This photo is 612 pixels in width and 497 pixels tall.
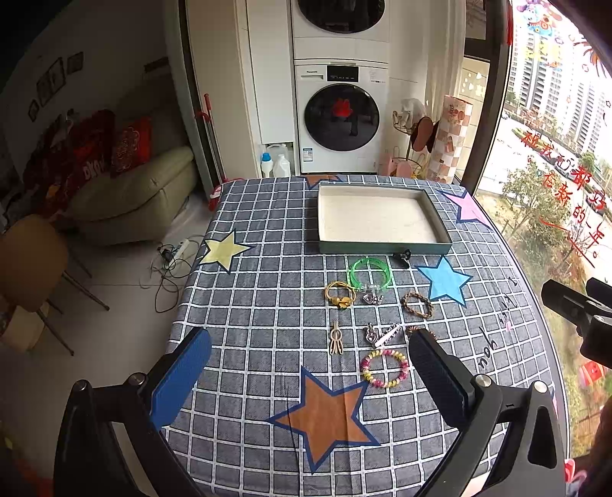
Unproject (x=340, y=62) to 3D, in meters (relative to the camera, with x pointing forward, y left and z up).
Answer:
(1.031, -0.192, 1.191)

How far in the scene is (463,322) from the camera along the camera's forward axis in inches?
13.94

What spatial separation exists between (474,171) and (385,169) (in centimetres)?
62.5

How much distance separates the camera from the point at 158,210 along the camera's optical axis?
3.348 ft

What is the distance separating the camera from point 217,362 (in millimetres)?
333

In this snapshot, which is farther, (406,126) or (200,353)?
(406,126)

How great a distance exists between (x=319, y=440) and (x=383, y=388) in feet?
0.392

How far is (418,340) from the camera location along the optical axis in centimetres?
9.7

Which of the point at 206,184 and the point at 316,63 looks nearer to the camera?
the point at 316,63

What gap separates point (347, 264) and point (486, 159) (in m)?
1.263

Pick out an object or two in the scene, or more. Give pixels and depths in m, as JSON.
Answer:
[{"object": "empty tray", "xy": [382, 249], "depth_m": 0.452}, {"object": "checked desk cloth", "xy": [249, 313], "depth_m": 0.391}]

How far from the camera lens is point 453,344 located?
0.330m

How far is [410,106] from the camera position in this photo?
44.53 inches

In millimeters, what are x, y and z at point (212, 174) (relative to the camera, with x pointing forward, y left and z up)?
(1324, 599, 542)

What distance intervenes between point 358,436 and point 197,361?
28.2 centimetres

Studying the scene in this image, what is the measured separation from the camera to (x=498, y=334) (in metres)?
0.327

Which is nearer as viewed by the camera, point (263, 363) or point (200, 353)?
point (200, 353)

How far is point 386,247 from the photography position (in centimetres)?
44.9
